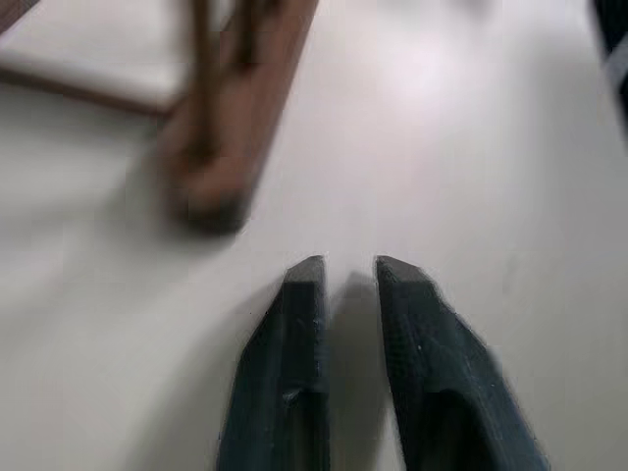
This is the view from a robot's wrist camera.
Question: How far is point (200, 245) beyond point (145, 410) as seen from the camera? No need to be exact.
Answer: 22 mm

Question: whats closer to the camera point (614, 138) or point (123, 188)
Answer: point (123, 188)

Question: From this vantage point, how far off is point (200, 317)? No need to be exact.
Answer: 95 mm

